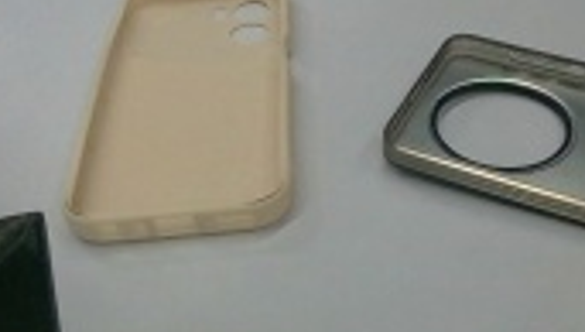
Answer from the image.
**Straight-line distance, point [360, 330] to the beige case located at [183, 118]?**
About 13.0 cm.

**how far away is the beige case located at [183, 118] from the camera in this shot**
About 30.9 cm.

**What distance separates point [384, 231] from point [141, 5]?**
About 19.5 cm.

**distance from camera to point [360, 330]?**
About 22.0 cm.

**Which of the two, point [59, 207] or point [415, 323], is further from the camera?**
Point [59, 207].

**What's the distance to point [384, 231] from the camera position?**
About 25.1 cm.

